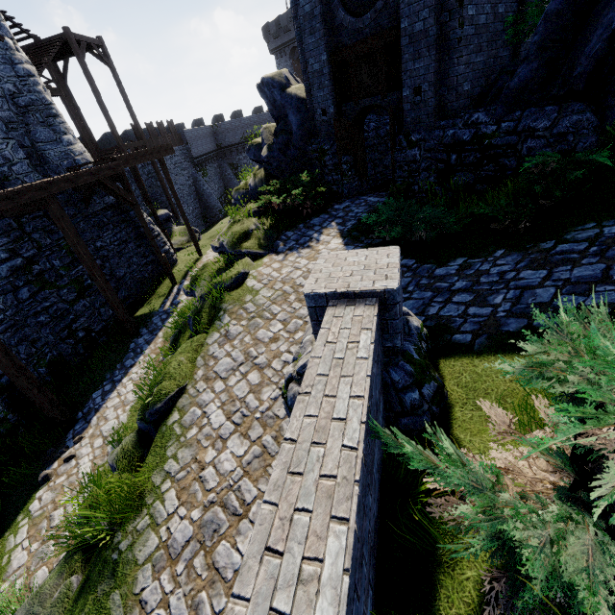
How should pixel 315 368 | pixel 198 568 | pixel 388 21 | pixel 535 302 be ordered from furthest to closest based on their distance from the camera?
pixel 388 21 > pixel 198 568 > pixel 535 302 > pixel 315 368

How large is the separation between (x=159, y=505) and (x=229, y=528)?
133 cm

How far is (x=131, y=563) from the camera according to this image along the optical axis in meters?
4.48

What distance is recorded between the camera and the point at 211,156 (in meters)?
36.4

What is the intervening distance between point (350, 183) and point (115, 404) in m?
10.8

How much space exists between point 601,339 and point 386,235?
6.58 meters

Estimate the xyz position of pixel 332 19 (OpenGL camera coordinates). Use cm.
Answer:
(80, 899, -961)

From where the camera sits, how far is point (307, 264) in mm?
8719

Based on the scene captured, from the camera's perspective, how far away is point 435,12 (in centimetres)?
738

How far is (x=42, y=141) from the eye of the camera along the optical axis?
1230 cm

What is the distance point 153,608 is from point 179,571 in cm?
45

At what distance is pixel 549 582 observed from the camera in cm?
135

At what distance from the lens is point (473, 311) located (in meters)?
4.47

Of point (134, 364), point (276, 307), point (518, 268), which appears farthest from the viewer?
point (134, 364)

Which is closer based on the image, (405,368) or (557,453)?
(557,453)

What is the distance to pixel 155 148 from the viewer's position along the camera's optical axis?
15.1 metres

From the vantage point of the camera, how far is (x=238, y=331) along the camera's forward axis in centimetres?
737

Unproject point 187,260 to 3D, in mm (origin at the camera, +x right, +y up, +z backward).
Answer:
(-7082, 2759, -18203)

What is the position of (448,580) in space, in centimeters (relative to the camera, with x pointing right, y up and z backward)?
(90, -175, -197)

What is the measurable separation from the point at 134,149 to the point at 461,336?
25.4 meters

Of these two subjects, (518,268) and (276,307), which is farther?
(276,307)

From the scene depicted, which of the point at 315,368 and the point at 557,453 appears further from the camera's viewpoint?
the point at 315,368

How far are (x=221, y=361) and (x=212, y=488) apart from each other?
8.43 feet
